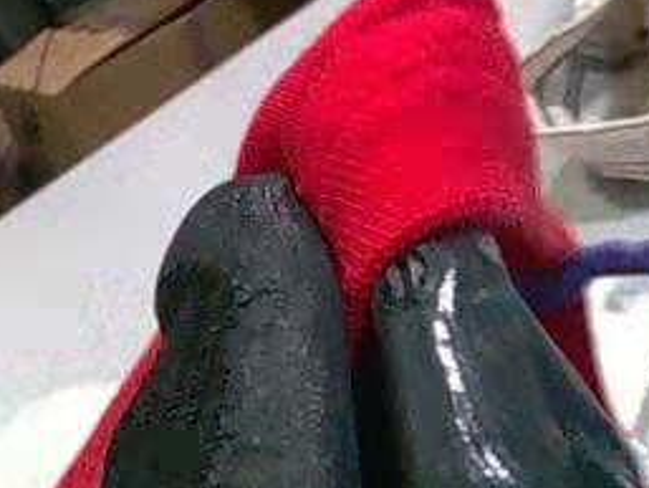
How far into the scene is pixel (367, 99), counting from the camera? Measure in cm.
8.7 cm

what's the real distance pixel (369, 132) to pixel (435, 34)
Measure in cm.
1.3 cm

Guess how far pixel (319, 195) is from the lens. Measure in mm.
83 mm

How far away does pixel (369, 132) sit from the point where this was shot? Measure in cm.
8.4 cm

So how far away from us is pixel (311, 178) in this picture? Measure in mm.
85 mm

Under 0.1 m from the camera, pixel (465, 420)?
yes

